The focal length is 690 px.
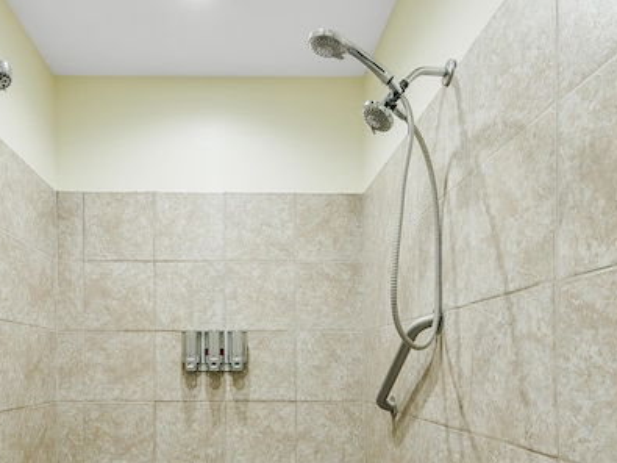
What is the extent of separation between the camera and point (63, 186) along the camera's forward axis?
2719mm

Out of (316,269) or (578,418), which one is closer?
(578,418)

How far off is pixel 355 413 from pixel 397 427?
59cm

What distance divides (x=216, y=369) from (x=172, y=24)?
1281 millimetres

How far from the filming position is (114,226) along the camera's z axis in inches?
106

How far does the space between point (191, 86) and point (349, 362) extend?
1287 mm

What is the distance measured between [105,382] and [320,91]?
4.81 ft

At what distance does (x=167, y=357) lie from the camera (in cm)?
265

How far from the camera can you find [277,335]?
2.71 meters

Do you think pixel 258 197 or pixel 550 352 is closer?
pixel 550 352

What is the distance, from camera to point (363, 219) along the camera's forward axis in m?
2.80

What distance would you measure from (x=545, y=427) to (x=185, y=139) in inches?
78.4

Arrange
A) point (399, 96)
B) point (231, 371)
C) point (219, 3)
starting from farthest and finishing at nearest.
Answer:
point (231, 371) → point (219, 3) → point (399, 96)

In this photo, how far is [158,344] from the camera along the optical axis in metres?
2.65

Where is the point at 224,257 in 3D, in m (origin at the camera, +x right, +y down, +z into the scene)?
(-0.34, 0.10, 2.72)

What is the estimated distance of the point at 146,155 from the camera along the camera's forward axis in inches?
109

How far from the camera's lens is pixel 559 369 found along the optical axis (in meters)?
1.11

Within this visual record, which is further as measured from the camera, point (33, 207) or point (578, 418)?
point (33, 207)

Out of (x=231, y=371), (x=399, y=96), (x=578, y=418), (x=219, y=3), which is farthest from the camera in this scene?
(x=231, y=371)

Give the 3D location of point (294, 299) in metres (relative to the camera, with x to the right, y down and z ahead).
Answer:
(-0.06, 0.27, 2.74)

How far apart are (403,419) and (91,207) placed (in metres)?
1.48

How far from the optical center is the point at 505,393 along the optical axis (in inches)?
51.8

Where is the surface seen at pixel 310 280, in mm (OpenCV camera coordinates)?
(4, 199, 2758)
